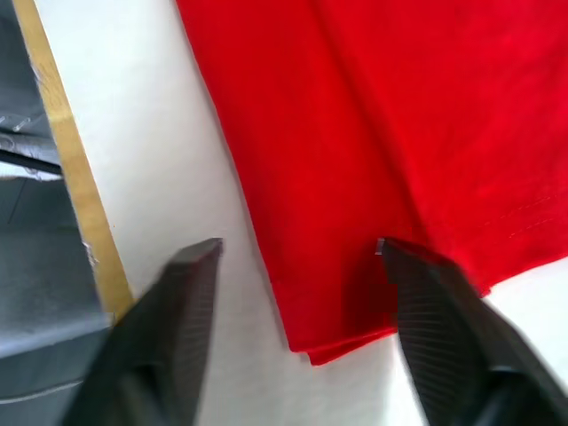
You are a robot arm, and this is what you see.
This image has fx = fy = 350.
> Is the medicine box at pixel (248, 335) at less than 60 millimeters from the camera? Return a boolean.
The camera can't see the medicine box from here.
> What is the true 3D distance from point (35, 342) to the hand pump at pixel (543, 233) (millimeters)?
This photo doesn't show any hand pump.
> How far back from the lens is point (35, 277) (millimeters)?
Point (35, 277) sits 238 millimeters from the camera.
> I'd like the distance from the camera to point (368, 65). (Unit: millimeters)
Along the camera's viewing axis, point (368, 65) is 119 millimeters out.
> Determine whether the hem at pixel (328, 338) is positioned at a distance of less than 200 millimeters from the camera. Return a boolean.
True
